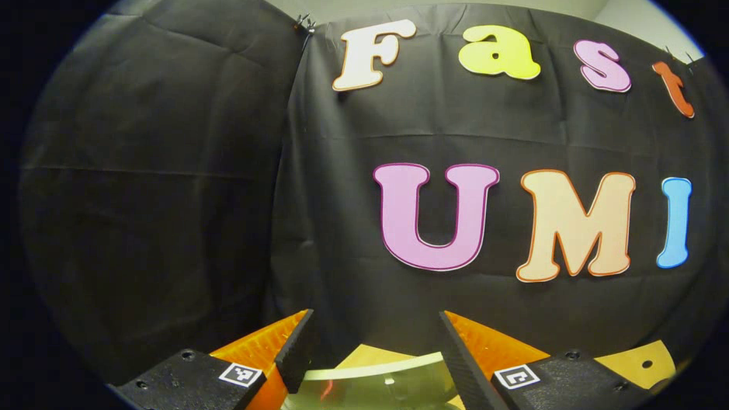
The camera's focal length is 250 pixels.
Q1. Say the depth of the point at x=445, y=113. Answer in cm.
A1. 55.2 cm.

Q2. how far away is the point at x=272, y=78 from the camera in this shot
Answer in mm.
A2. 669 mm.

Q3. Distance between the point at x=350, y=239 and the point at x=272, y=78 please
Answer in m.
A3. 0.638 m.

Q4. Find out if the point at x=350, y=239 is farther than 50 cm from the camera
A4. Yes.

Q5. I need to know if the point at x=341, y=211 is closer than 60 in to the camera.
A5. Yes.

